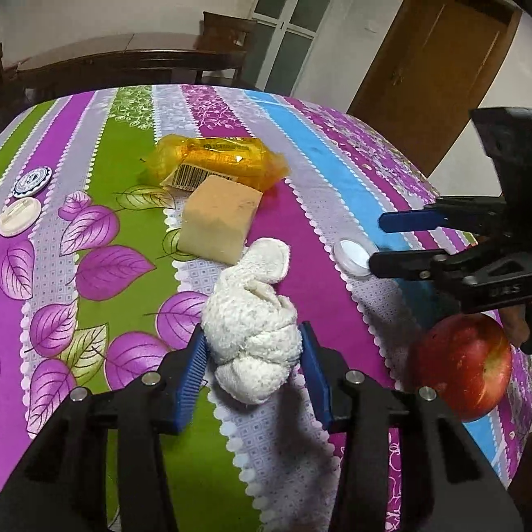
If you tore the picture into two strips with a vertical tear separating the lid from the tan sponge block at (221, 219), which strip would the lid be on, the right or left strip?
right
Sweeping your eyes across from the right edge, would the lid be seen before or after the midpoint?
before
